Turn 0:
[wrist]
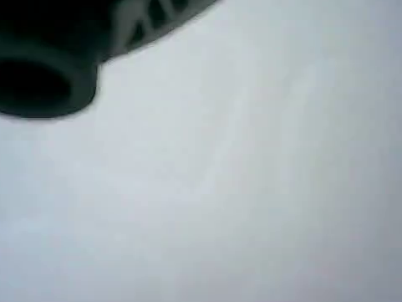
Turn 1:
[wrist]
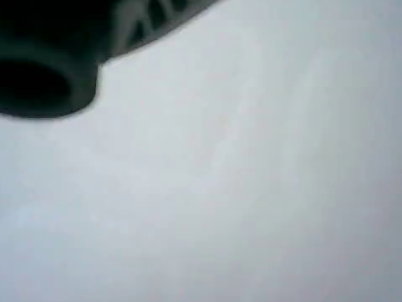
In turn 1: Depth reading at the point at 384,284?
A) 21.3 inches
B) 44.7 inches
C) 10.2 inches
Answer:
C) 10.2 inches
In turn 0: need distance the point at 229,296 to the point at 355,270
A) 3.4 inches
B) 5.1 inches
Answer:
A) 3.4 inches
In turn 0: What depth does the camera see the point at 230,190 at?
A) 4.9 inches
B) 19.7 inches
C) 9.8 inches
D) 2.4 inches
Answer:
C) 9.8 inches
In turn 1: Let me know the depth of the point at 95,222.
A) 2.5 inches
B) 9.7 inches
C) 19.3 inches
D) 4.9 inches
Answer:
B) 9.7 inches
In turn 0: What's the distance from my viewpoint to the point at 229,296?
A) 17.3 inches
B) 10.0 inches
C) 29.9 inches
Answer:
B) 10.0 inches
